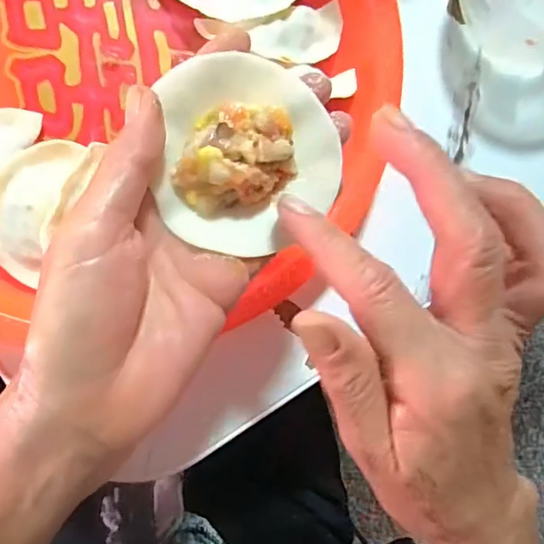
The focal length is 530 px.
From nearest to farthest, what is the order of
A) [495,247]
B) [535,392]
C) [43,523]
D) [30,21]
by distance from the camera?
[495,247] → [43,523] → [30,21] → [535,392]

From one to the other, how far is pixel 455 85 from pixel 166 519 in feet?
1.06

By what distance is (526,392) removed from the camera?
1050 mm

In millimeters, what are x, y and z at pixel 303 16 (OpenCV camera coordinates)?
(16, -137, 291)

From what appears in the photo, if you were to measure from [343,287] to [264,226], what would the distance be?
4.4cm

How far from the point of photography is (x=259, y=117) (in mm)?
202

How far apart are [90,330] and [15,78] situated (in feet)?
0.57

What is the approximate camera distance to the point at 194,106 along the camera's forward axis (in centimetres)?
20.3

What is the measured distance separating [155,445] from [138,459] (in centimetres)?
1.1

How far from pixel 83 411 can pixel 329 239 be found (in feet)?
0.34

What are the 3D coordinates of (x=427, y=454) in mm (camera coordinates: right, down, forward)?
(52, 63, 181)

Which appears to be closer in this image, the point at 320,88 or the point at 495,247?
the point at 495,247

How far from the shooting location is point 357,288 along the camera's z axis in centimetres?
18.3

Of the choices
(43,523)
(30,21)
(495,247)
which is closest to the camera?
(495,247)

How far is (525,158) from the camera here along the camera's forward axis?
330 mm

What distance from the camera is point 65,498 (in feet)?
0.63

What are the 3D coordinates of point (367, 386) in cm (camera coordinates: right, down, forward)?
(3.2, 3.9, 18.0)

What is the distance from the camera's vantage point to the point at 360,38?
0.30 metres

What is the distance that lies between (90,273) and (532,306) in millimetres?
147

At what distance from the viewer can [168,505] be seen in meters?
0.34

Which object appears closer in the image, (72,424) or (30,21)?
(72,424)

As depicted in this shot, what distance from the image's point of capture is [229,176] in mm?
197
